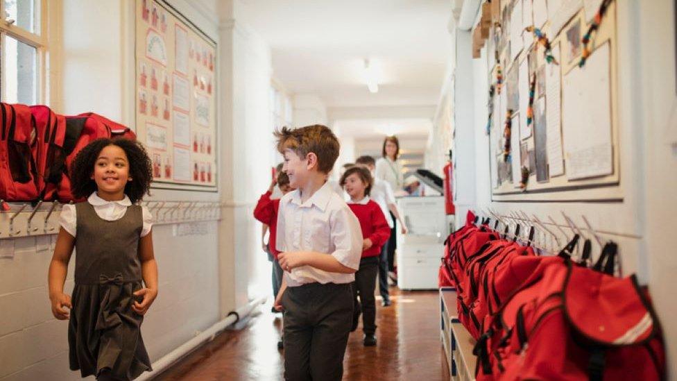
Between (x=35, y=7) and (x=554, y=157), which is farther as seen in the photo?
(x=35, y=7)

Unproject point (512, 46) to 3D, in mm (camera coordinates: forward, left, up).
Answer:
(2527, -760, 628)

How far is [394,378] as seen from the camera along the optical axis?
314 cm

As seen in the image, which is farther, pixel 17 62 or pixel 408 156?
pixel 408 156

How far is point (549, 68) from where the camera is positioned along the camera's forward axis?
1.87 m

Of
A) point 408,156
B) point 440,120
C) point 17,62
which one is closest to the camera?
point 17,62

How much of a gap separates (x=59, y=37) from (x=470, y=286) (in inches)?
94.6

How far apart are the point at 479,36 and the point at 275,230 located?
66.5 inches

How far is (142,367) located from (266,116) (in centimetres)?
418

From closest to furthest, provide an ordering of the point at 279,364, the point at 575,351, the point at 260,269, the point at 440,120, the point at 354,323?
the point at 575,351 → the point at 279,364 → the point at 354,323 → the point at 260,269 → the point at 440,120

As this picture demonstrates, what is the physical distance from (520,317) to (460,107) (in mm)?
3083

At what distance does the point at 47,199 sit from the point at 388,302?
3.65m

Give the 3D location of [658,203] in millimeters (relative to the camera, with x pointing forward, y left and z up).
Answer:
(1112, -616, -25)

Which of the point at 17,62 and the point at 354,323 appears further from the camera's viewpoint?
the point at 354,323

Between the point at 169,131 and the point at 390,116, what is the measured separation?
7.90 meters

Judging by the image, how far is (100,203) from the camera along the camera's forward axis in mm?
2031

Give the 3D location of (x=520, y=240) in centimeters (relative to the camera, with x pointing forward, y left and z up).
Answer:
(225, -71, -19)

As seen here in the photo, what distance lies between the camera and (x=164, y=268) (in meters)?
3.54

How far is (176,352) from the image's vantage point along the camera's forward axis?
3400mm

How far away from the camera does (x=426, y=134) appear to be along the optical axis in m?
15.6

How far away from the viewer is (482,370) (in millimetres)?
1422

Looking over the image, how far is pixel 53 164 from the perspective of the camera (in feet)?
7.47

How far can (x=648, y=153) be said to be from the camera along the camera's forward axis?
1.16 meters
